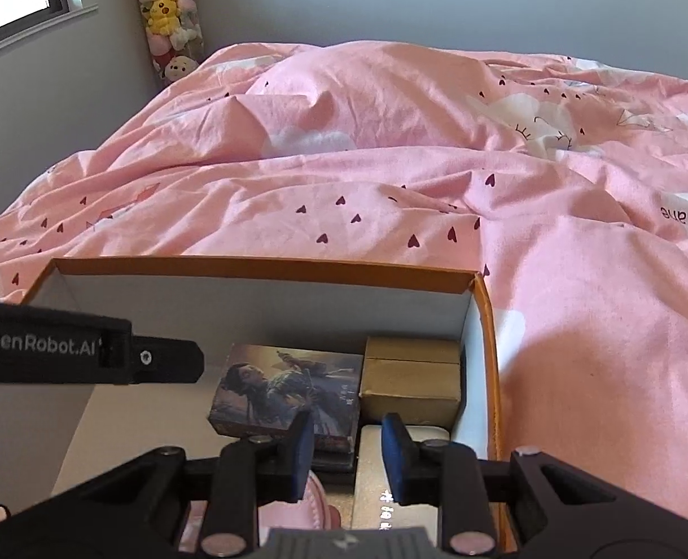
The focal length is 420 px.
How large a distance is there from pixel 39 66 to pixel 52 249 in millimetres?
1366

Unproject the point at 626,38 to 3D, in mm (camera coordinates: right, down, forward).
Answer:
(1211, -1095, 1314)

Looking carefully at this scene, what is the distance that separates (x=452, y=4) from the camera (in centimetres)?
149.4

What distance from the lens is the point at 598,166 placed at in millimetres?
453

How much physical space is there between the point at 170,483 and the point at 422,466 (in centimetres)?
5.9

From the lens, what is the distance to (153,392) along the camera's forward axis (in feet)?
1.012

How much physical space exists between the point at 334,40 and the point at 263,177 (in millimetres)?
1568

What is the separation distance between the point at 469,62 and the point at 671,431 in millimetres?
629

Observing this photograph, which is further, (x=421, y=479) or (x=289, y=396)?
(x=289, y=396)

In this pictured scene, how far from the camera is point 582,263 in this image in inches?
10.22

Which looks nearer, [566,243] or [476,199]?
[566,243]

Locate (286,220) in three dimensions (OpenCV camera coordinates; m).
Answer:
(-0.053, -0.056, 0.393)

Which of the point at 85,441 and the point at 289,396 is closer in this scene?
the point at 289,396

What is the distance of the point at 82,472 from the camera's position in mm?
254

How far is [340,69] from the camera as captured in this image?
54.3 centimetres

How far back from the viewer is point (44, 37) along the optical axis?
3.757 ft

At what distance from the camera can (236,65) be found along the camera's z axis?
0.875 metres

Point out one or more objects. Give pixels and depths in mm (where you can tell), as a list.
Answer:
- printed box [289, 388]: 243 mm
- gold box [410, 382]: 239 mm
- white flat case [396, 506]
